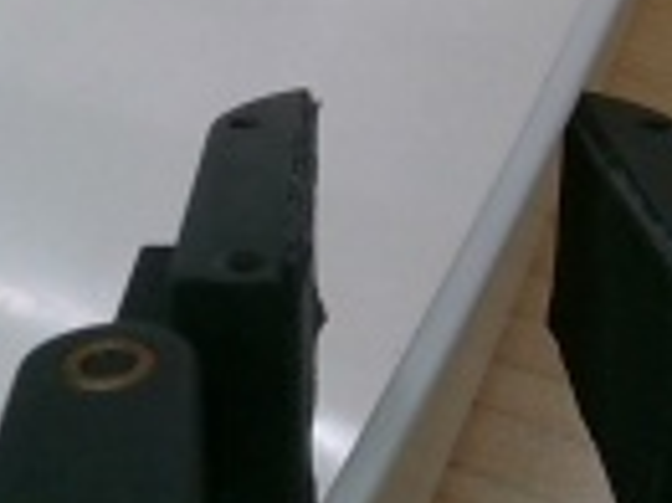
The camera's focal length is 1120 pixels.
Please compare the spot at 48,423 and the spot at 520,23 and say which is nearer to the camera.
The spot at 48,423.
Can you see whether the spot at 100,387 or the spot at 243,12 is farther from the camera?
The spot at 243,12.
checking depth order, the spot at 623,346 or the spot at 330,151 nearer the camera?
The spot at 623,346.
What's the camera depth reading for the spot at 397,146? I need it in millimeters.
About 200 mm.
